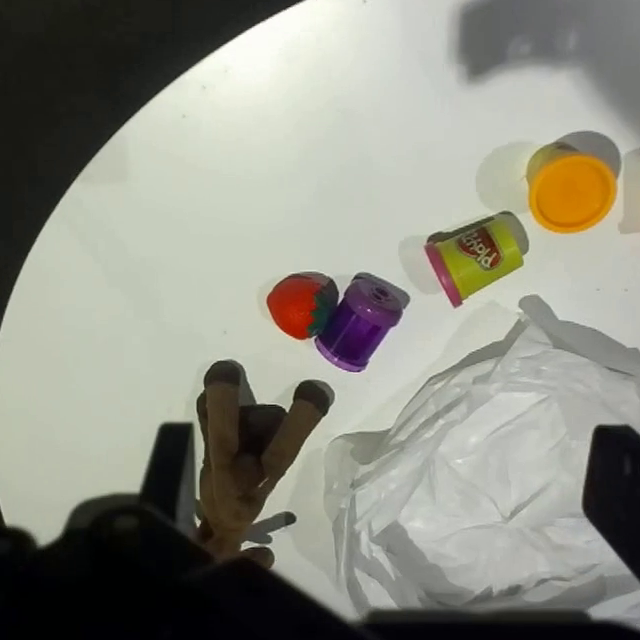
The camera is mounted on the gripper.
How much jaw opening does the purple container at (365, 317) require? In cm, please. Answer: approx. 4.1 cm
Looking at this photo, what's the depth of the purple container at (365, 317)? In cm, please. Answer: approx. 53.5 cm
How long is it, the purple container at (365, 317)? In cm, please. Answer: approx. 7.4 cm
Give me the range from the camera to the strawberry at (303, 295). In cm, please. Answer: approx. 54.8 cm
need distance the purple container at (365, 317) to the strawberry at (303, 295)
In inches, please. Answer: approx. 1.9 in
